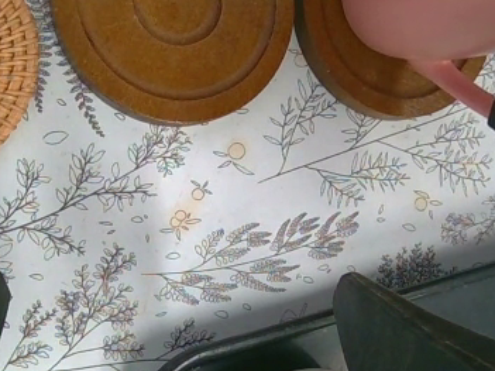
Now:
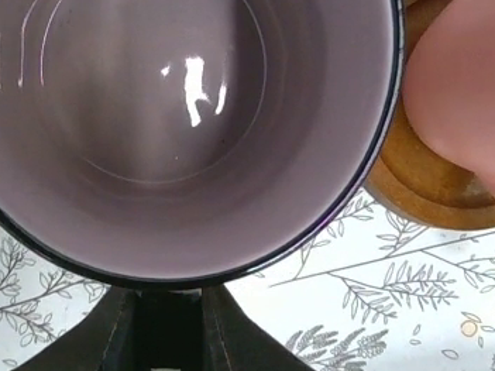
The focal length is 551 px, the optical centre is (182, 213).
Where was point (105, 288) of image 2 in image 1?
[116, 197]
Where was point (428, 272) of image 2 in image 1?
[384, 159]
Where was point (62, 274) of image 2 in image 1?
[76, 188]
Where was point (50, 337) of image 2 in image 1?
[71, 249]
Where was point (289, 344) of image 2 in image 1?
[280, 232]
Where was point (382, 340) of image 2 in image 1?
[355, 221]
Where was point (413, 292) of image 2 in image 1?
[375, 177]
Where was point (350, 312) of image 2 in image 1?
[327, 199]
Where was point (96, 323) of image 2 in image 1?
on the gripper
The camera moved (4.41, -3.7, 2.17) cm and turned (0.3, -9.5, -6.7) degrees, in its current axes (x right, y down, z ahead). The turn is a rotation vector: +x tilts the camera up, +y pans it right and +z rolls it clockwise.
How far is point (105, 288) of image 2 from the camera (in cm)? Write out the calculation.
Same point in image 1: (116, 197)
Lens distortion: small
Without the rotation = (116, 197) rotated by (-0.3, 9.5, 6.7) degrees = (210, 198)
Disparity in x = 210 - 105 = 105 px
Pixels from centre = 210 - 182 = 28 px
Depth = (focal length * move right - pixels from centre * move ahead) / disparity = (551 * 4.41 - 28 * 2.17) / 105 = (2429.91 - 60.76) / 105 = 2369.15 / 105 = 22.6 cm
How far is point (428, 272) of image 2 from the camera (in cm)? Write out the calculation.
Same point in image 1: (384, 159)
Lens distortion: small
Without the rotation = (384, 159) rotated by (-0.3, 9.5, 6.7) degrees = (500, 189)
Disparity in y = 189 - 272 = -83 px
Pixels from centre = 189 - 213 = -24 px
Depth = (focal length * move down - pixels from centre * move ahead) / disparity = (551 * (-3.7) - (-24) * 2.17) / (-83) = (-2038.7 - (-52.08)) / (-83) = -1986.62 / (-83) = 23.9 cm
